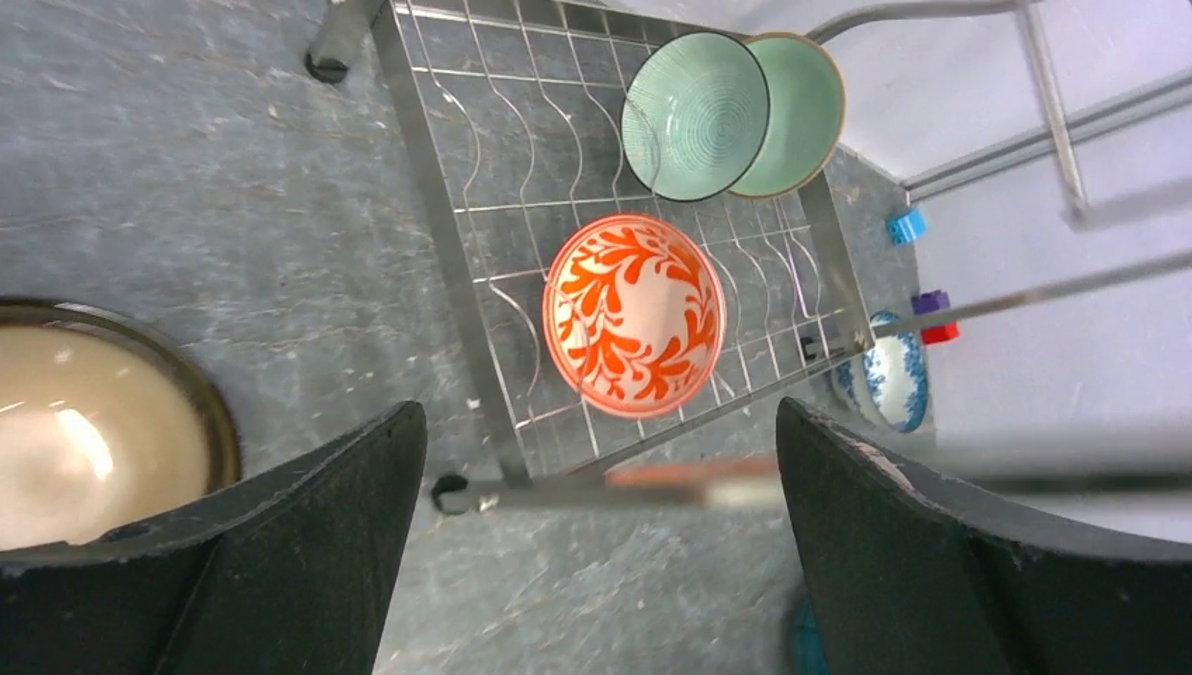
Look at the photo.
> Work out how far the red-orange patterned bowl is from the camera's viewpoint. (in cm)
36.4cm
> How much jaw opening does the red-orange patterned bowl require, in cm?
10.8cm
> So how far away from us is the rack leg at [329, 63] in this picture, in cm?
34.8cm
